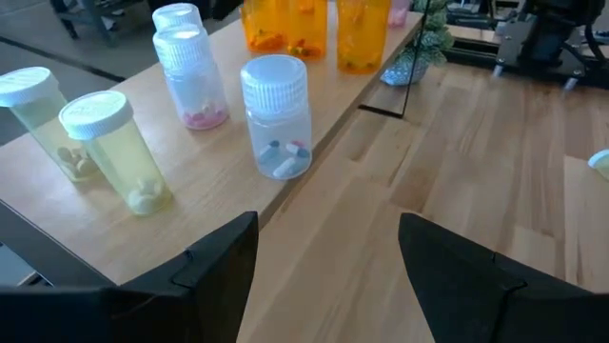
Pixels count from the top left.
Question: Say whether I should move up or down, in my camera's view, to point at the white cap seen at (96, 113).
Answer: Go up.

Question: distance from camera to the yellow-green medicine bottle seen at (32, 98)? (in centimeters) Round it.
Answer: Somewhere near 15 cm.

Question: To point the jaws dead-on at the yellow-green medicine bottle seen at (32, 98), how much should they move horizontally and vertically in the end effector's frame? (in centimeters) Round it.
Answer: The sideways and vertical offset from the gripper's axis to the yellow-green medicine bottle seen at (32, 98) is 14 cm left and 4 cm up.

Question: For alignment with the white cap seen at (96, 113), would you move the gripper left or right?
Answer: My answer: left.

